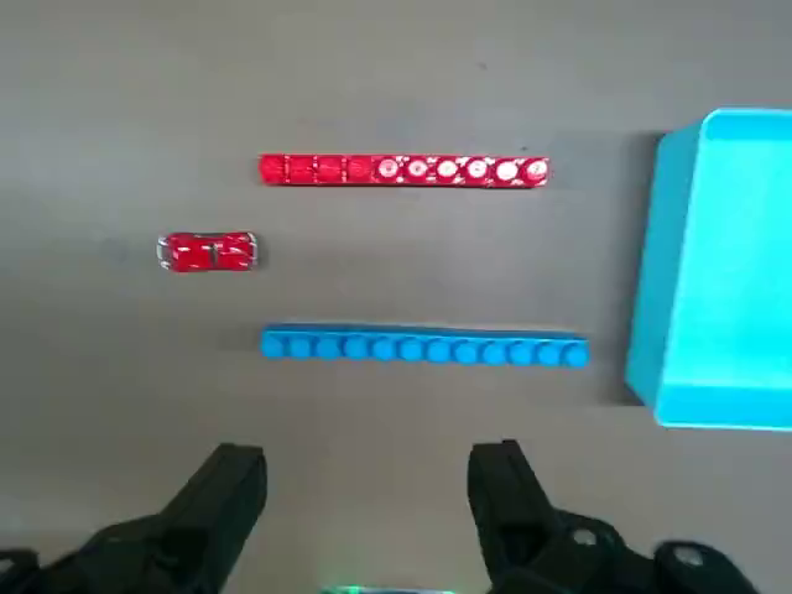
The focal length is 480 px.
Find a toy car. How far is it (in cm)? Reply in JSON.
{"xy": [206, 251], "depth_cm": 54.4}
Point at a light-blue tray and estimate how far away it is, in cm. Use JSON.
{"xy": [650, 285], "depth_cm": 54.0}
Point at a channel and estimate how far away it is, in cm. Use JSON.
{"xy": [408, 254], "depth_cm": 57.1}
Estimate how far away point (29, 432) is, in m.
0.631
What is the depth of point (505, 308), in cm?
58.2
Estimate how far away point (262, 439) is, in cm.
62.7
